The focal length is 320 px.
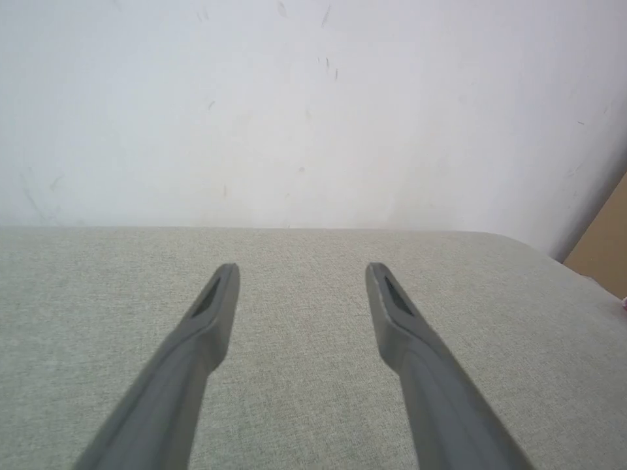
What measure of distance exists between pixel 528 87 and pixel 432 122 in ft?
0.77

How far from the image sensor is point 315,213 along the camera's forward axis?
607 mm

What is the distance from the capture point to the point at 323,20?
0.44 m

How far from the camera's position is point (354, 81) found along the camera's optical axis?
1.646ft

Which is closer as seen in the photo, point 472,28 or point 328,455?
point 328,455

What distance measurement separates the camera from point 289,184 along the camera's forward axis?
0.56 meters

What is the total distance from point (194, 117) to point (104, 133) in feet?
0.39

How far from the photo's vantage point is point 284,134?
50.7cm

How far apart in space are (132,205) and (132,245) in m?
0.20

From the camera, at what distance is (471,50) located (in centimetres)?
54.4

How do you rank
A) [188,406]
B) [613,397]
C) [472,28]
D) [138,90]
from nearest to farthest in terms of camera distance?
[188,406] → [613,397] → [138,90] → [472,28]

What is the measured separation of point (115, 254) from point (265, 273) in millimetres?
138

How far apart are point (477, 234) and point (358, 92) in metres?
0.32

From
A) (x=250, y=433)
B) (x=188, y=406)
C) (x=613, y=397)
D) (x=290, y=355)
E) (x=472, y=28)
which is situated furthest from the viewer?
(x=472, y=28)

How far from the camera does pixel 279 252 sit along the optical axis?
1.153ft

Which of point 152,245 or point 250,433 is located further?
point 152,245

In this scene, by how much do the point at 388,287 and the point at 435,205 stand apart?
0.67 m

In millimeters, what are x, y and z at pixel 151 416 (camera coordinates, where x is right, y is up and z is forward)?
(-29, -33, 58)

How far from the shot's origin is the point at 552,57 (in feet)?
2.01

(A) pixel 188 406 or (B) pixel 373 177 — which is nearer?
(A) pixel 188 406

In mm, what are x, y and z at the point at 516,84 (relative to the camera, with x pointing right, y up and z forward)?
(398, 296, 614)

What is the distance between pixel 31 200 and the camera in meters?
0.43

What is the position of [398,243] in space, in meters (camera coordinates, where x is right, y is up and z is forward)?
(0.116, -0.012, 0.441)
